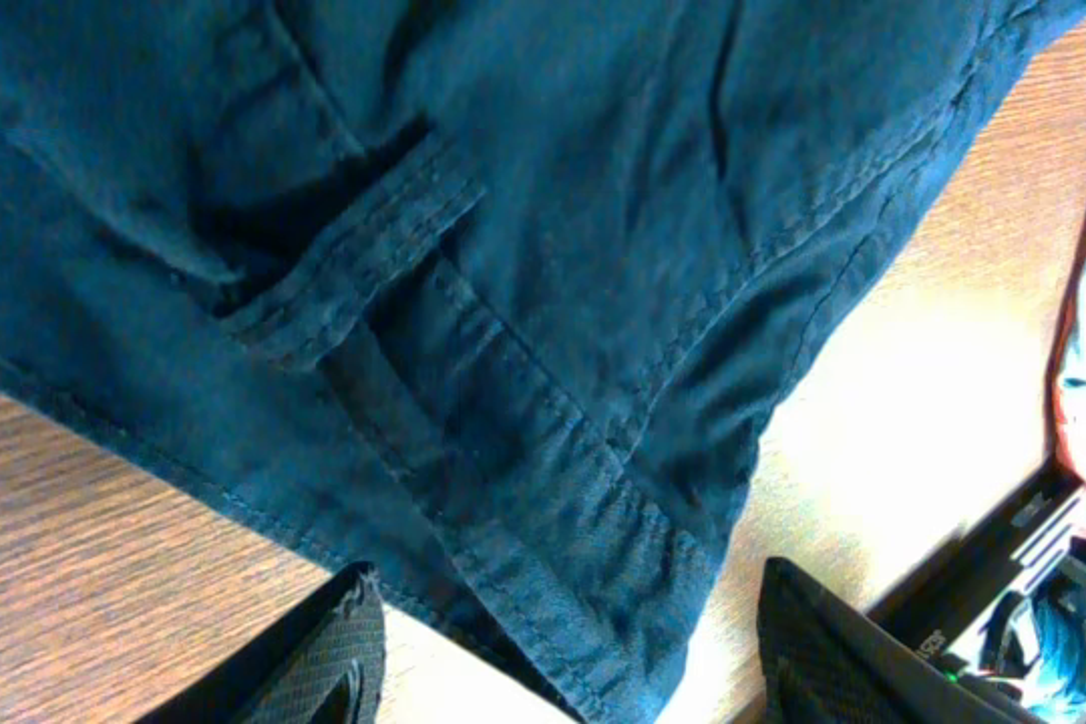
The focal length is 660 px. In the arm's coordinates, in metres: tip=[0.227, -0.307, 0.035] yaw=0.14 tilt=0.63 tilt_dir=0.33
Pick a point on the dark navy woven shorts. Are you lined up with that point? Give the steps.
Dark navy woven shorts: at (531, 240)
Where the gripper would land if it went straight down: (548, 574)
Offset right in the picture ~ 0.012 m (measured in the arm's xy plane; from this camera angle, the point appears left of the landing spot)
Offset up in the picture ~ 0.047 m
Picture right, in the arm's axes = (cos(yaw), sin(yaw)) = (cos(0.14), sin(0.14)) = (0.990, 0.140)
Picture up, in the arm's axes = (-sin(yaw), cos(yaw)) = (-0.140, 0.990)
Move = offset right * picture right + offset up * picture up = 0.012 * (0.990, 0.140) + 0.047 * (-0.140, 0.990) = (0.005, 0.048) m
Goal = tip + move = (0.227, -0.307) + (0.005, 0.048) = (0.232, -0.259) m
Distance to move = sqrt(0.005**2 + 0.048**2) = 0.048 m
Lined up (within 0.02 m)? 0.048 >= 0.02, so no
